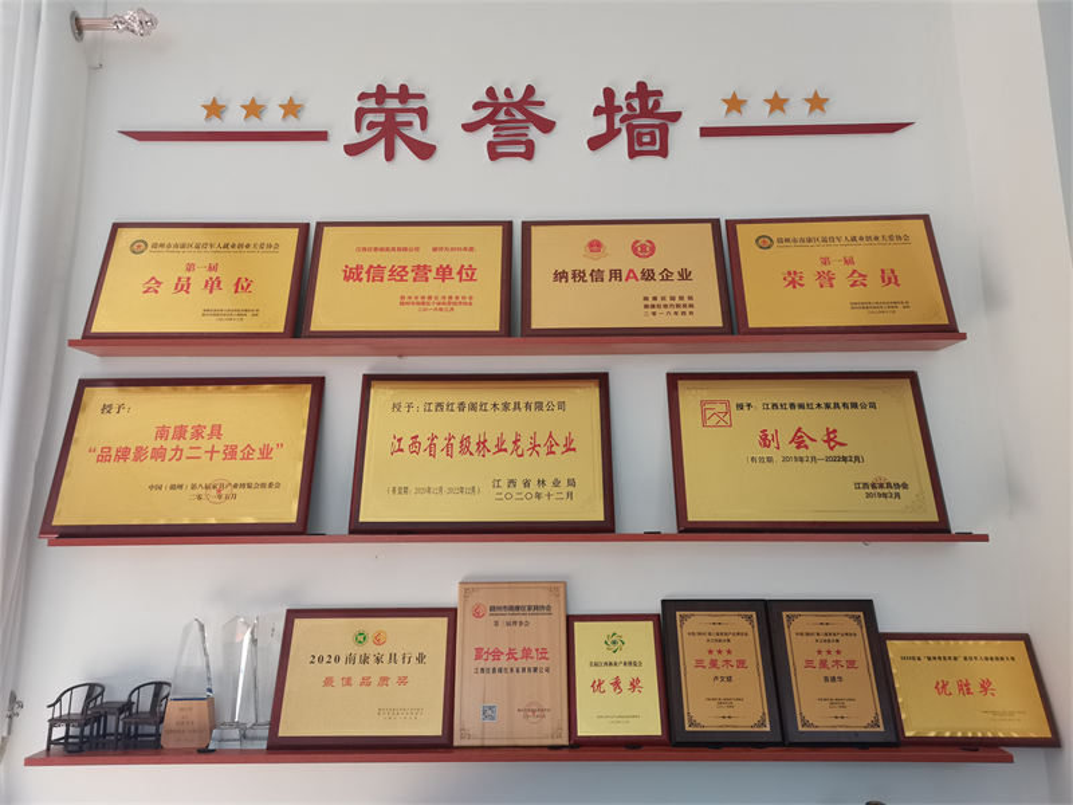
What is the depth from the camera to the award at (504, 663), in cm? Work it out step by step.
Edges: (510, 581), (510, 746)
Physical size across the view ≈ 37.4 cm
Size in the image = 746 - 581 = 165 px
Focal length ≈ 810 px
Depth = focal length × physical size / size in the image = 810 × 37.4 / 165 = 183.6 cm
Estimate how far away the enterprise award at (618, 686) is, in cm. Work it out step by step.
Edges: (618, 614), (618, 743)
Physical size across the view ≈ 29.1 cm
Size in the image = 743 - 614 = 129 px
Depth = focal length × physical size / size in the image = 810 × 29.1 / 129 = 182.7 cm
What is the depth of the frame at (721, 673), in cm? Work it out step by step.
Edges: (721, 599), (721, 745)
Physical size across the view ≈ 31.8 cm
Size in the image = 745 - 599 = 146 px
Depth = focal length × physical size / size in the image = 810 × 31.8 / 146 = 176.4 cm
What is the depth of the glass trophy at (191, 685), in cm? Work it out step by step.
Edges: (199, 619), (176, 750)
Physical size across the view ≈ 29.5 cm
Size in the image = √((199 - 176)² + (750 - 619)²) = 133 px
Depth = focal length × physical size / size in the image = 810 × 29.5 / 133 = 179.7 cm
